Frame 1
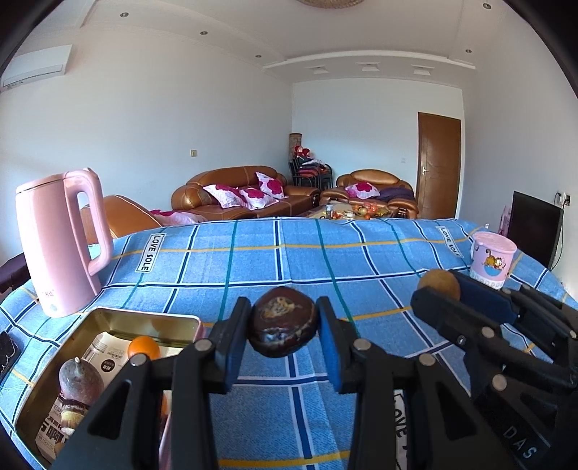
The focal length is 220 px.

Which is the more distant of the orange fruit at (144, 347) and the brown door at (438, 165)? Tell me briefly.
The brown door.

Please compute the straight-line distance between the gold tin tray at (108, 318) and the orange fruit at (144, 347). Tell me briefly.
Approximately 8 centimetres.

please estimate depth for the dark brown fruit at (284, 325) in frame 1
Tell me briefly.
Close to 10 centimetres.

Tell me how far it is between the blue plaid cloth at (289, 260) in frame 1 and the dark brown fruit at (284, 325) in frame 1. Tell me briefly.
Just about 25 centimetres.

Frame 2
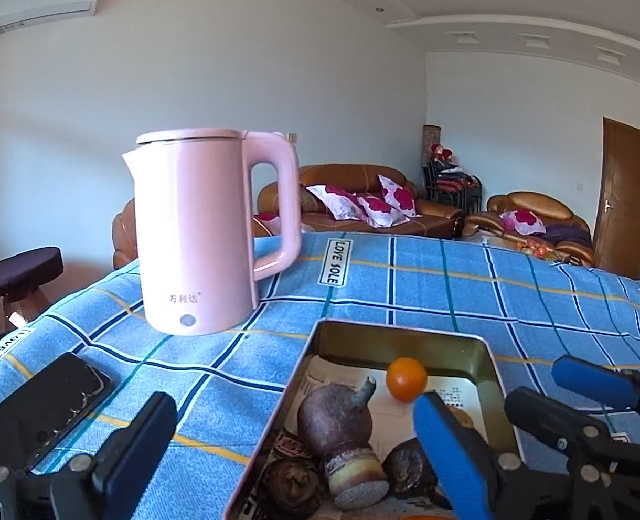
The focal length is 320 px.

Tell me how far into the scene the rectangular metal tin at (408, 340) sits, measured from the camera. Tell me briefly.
Depth: 26 centimetres.

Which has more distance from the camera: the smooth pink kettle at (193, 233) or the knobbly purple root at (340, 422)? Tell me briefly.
The smooth pink kettle, by depth.

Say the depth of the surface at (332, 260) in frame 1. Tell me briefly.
It's about 36 centimetres away.

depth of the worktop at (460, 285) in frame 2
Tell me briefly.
About 41 centimetres from the camera.

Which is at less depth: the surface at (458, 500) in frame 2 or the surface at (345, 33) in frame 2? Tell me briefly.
The surface at (458, 500) in frame 2, I think.

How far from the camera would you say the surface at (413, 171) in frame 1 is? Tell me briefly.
Approximately 341 centimetres.

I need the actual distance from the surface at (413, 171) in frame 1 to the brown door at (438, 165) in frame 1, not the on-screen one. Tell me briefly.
Roughly 56 centimetres.

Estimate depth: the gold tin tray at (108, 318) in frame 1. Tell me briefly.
Looks like 19 centimetres.

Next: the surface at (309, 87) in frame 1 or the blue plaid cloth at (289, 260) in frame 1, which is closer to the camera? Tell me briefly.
The blue plaid cloth at (289, 260) in frame 1, by the look of it.

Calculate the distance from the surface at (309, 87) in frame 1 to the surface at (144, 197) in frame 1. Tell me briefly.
Somewhere around 388 centimetres.

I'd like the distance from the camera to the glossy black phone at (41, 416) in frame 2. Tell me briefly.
Its depth is about 16 centimetres.

